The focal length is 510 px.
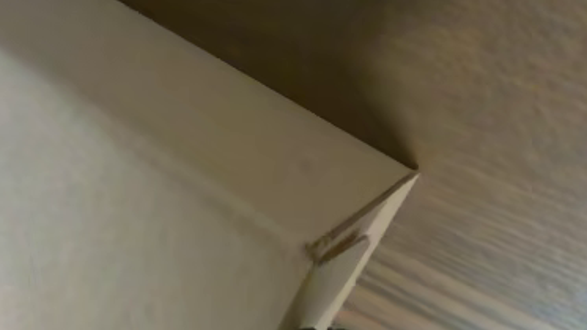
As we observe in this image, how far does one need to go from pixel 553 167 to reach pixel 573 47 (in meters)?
0.037

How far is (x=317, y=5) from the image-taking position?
17.7cm

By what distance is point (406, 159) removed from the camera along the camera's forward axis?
0.171 m

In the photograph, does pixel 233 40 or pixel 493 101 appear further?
pixel 233 40

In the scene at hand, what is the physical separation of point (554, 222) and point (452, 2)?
0.077m

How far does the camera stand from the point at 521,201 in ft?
0.520

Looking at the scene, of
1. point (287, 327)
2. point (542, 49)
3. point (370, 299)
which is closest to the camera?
point (287, 327)

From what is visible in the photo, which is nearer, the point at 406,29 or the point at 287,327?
the point at 287,327

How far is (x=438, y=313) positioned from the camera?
6.79 inches

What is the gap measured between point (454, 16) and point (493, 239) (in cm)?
7.4

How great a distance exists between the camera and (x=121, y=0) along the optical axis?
20.8cm

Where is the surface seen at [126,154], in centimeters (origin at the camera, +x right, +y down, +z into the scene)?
(-2.9, -0.2, 9.1)

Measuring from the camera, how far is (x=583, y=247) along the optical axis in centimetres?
15.3

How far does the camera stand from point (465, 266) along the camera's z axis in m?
0.167

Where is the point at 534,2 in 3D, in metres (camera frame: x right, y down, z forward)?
(0.074, -0.050, 0.151)

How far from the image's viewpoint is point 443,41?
0.163 m
